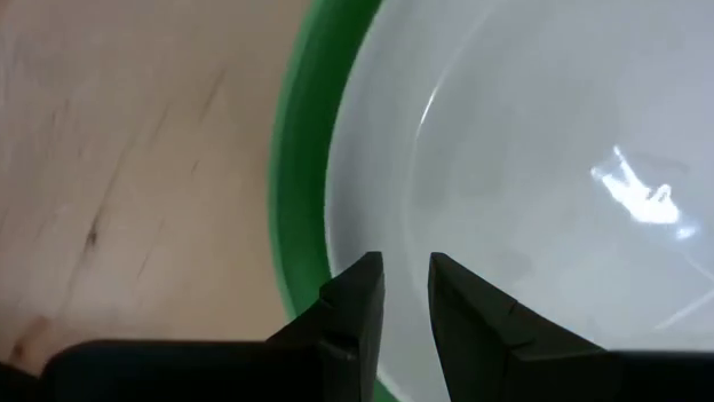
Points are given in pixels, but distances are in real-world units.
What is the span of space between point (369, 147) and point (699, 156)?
0.121 metres

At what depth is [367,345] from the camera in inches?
2.70

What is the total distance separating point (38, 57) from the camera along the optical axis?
0.395 ft

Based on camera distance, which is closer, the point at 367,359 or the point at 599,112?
the point at 367,359

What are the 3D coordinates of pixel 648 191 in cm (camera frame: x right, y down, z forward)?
(11.1, -0.3, 13.9)

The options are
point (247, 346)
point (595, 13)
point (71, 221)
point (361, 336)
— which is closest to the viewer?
point (247, 346)

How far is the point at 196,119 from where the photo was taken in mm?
130

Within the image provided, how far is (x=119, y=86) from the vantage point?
0.125 metres

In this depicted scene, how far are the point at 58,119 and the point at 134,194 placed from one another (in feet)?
0.112

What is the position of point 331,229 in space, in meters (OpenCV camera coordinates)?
(-0.009, 0.011, 0.136)

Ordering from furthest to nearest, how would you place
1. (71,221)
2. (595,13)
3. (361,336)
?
(71,221)
(595,13)
(361,336)

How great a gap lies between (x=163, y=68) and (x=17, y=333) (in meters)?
0.138

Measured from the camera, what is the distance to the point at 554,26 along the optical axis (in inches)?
4.66

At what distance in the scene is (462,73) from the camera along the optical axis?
126 millimetres

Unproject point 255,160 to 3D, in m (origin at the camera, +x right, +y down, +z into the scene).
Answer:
(-0.037, -0.015, 0.136)

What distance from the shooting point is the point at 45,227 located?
0.469ft

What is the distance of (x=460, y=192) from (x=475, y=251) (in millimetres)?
25

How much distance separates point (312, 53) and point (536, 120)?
80 millimetres

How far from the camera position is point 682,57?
0.121m

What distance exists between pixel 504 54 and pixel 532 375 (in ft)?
0.350

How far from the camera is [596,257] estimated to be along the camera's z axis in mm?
149

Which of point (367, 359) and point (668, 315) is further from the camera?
point (668, 315)

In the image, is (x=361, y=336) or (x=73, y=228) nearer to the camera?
(x=361, y=336)
